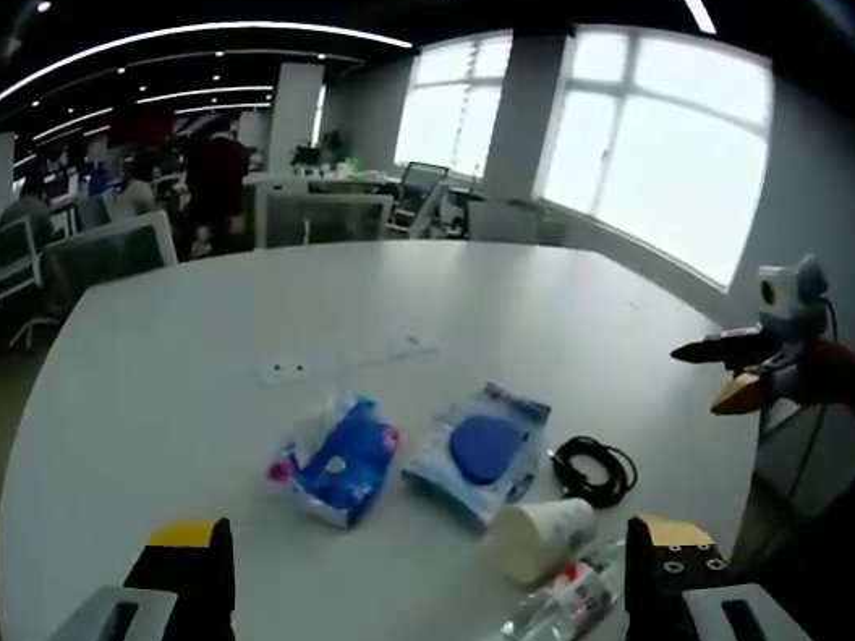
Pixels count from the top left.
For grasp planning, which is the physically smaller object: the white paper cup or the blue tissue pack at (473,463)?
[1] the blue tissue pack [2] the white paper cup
[2]

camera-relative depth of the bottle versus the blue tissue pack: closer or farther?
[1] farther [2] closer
[2]

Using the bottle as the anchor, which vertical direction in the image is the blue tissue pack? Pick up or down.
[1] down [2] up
[2]

